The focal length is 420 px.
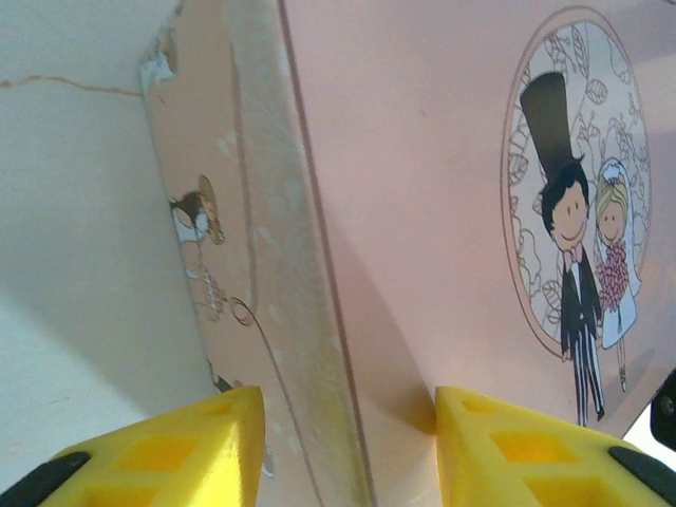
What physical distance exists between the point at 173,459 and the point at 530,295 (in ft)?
0.315

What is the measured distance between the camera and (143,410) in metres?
0.134

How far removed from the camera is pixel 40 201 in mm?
116

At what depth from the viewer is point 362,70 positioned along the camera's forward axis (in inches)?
3.03

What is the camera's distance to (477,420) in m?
0.073

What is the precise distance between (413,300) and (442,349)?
15mm

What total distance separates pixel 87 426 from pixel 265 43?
121 mm

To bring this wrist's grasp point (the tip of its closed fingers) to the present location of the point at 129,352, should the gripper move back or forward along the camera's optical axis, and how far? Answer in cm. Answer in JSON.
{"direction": "forward", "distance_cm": 3.7}

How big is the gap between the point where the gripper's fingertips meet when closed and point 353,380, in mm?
18

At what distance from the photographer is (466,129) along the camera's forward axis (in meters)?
0.095

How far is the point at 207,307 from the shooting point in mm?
132

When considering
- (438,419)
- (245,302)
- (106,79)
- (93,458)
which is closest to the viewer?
(93,458)

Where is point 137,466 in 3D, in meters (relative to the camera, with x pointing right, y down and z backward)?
(-0.032, 0.034, -0.065)

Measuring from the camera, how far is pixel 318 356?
3.25 inches

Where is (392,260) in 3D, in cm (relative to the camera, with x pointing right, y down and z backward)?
(1.1, 0.2, -8.4)

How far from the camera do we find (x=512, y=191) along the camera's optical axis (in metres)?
0.107

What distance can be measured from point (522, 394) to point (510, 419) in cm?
4.9

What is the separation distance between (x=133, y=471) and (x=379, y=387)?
4.5 centimetres

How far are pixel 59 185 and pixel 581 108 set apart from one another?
0.515 ft

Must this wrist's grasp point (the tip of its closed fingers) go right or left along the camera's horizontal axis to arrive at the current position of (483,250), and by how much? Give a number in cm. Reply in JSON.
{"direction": "right", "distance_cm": 3.4}

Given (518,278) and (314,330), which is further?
(518,278)

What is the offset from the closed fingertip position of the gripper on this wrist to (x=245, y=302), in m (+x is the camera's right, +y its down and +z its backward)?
(-0.025, -0.022, -0.012)

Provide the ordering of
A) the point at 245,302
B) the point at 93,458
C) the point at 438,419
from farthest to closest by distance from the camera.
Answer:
the point at 245,302
the point at 438,419
the point at 93,458

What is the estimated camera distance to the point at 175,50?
0.102 meters

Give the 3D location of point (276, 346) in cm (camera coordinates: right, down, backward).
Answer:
(-1.5, 2.2, -9.7)

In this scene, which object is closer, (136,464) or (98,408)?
(136,464)

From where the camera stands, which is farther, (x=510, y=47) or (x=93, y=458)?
(x=510, y=47)
